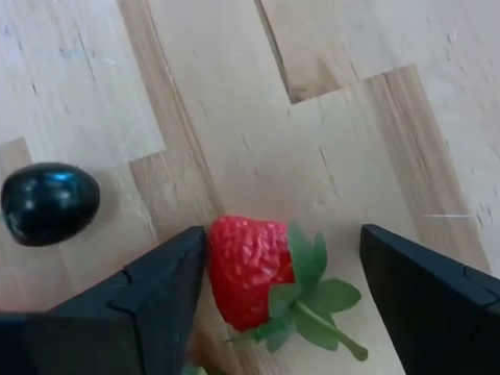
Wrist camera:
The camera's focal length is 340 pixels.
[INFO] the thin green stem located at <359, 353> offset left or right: Right by 2.3 cm
